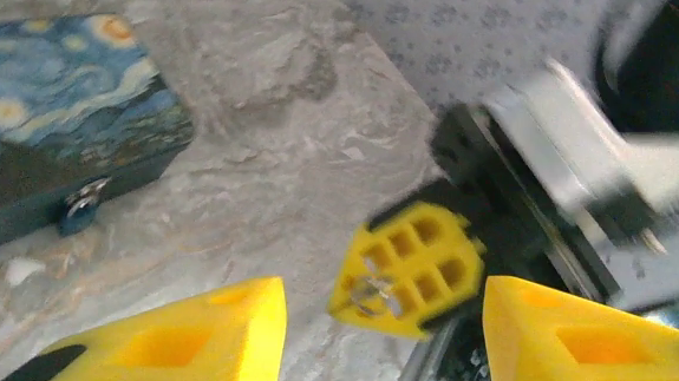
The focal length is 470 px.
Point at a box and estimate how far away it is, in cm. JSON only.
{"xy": [65, 122], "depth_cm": 30.9}
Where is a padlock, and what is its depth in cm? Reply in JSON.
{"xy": [83, 199], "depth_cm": 32.1}
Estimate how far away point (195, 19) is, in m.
0.540
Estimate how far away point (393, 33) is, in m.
0.836
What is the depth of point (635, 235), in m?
0.130
